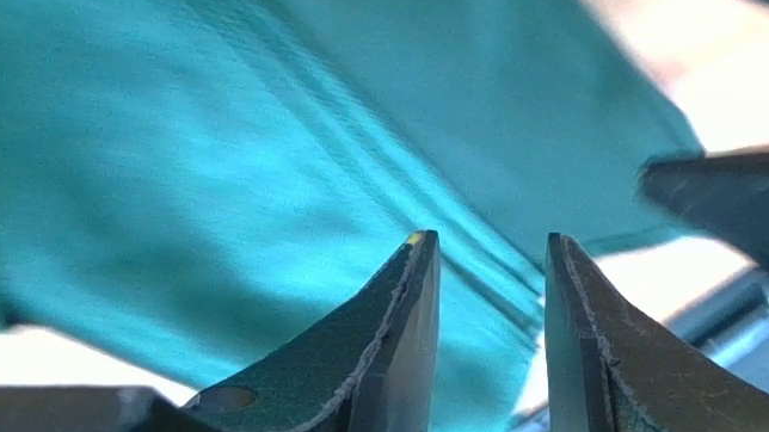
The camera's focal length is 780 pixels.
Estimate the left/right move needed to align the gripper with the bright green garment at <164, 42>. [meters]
The horizontal offset in the image from the tool tip to the bright green garment at <164, 42> is 0.074m to the left.
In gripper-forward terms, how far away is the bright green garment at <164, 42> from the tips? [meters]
Along the gripper's pointing direction, the bright green garment at <164, 42> lies ahead of the fingertips by 0.048m.
